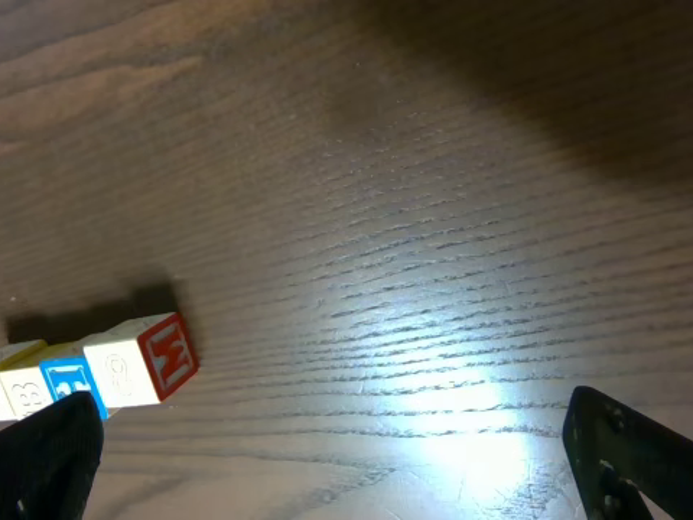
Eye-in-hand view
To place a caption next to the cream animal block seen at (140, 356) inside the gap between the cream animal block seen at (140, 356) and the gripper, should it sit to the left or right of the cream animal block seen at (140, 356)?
right
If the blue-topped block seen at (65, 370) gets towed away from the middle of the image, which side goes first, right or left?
left
